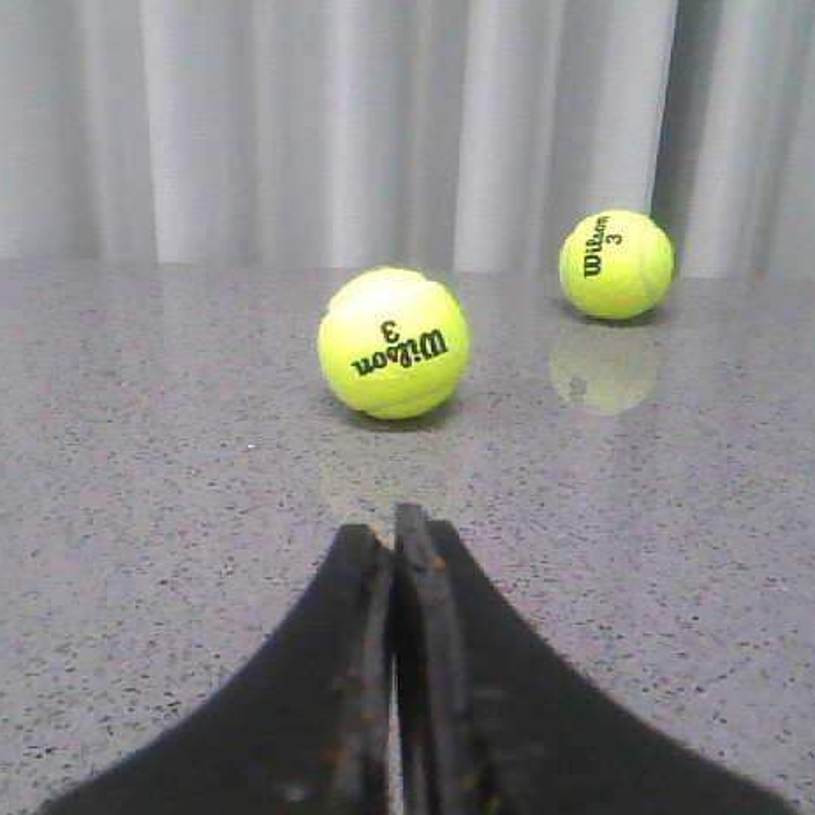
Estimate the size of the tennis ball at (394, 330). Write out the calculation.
Physical span ≈ 6.6 cm
Edge pixels: (394, 268), (394, 418)
Span in pixels = 418 - 268 = 150 px
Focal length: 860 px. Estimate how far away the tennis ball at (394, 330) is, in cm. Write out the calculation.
Depth = focal length × physical span / span in pixels = 860 × 6.6 / 150 = 37.8 cm
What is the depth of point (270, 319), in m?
0.540
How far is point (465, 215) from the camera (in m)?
0.657
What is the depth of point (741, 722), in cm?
22.3
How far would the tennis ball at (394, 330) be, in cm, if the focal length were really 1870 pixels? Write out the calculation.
Depth = focal length × physical span / span in pixels = 1870 × 6.6 / 150 = 82.3 cm
